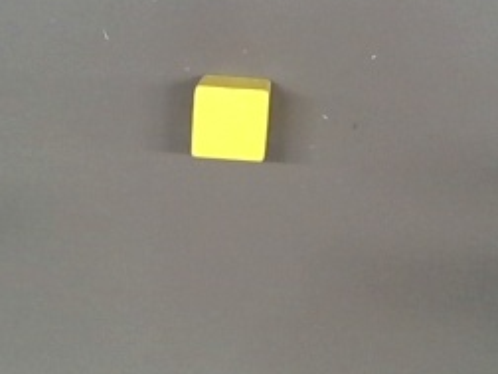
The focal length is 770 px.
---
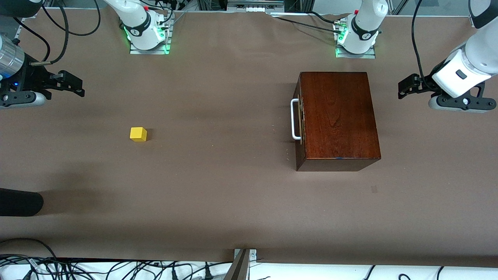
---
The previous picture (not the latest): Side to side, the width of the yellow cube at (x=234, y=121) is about 5.4 cm.
